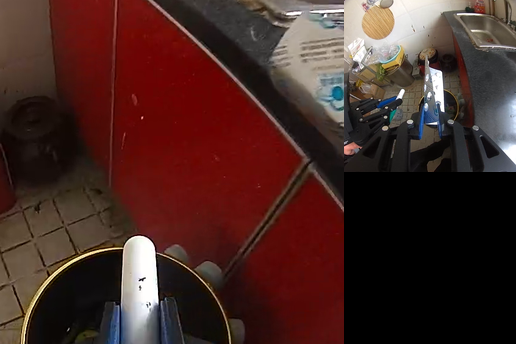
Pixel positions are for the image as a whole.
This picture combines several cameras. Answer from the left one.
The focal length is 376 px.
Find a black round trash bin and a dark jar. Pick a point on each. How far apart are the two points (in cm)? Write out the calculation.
Black round trash bin: at (48, 312), depth ~ 46.7 cm
Dark jar: at (36, 135), depth ~ 93.2 cm
Difference in the image plane ~ 36.7 cm
Depth difference = 93.2 - 46.7 = 46.5 cm
Total distance = sqrt(difference in the image plane**2 + depth difference**2) = sqrt(36.7**2 + 46.5**2) = 59.2 cm
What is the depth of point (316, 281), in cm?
35.0
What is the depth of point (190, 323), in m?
0.51
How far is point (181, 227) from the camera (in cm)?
64.0
